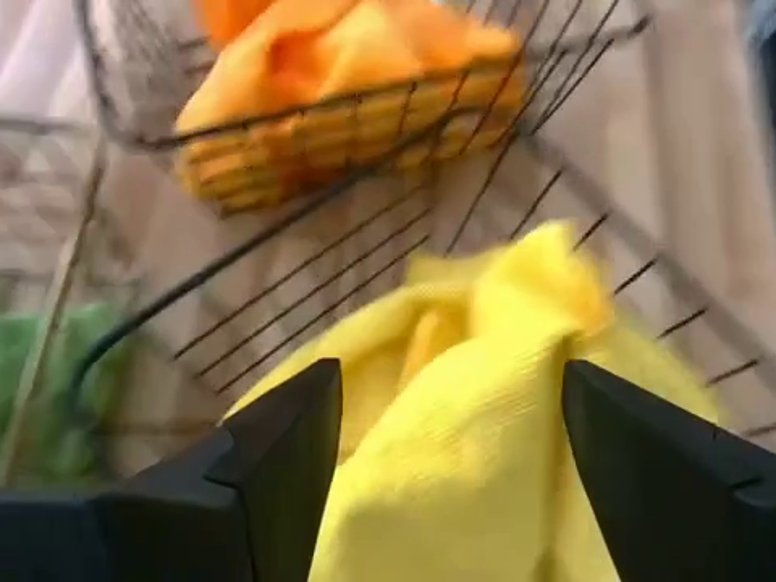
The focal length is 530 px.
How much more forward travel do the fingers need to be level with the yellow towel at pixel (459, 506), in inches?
2.0 inches.
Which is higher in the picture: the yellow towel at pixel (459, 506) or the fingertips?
The fingertips.
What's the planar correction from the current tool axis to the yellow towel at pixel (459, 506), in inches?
0.3 inches to the right, 3.0 inches down.
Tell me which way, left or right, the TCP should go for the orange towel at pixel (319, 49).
Left.
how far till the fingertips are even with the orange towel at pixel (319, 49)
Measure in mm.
227 millimetres.
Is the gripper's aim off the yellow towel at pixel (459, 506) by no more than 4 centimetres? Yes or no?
No.
